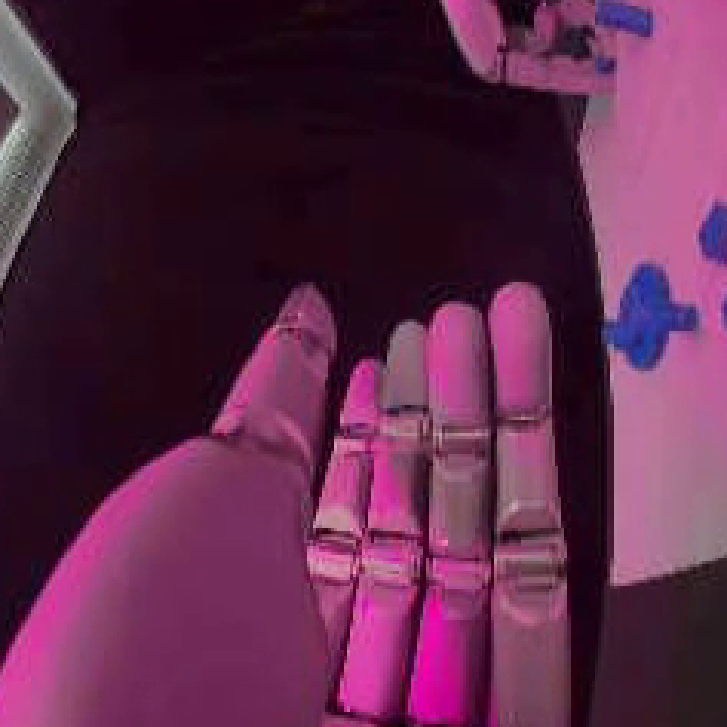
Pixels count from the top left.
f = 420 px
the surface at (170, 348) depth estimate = 0.762 meters
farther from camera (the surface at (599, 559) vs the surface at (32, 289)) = The surface at (32, 289)
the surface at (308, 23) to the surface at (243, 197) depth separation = 0.294 meters
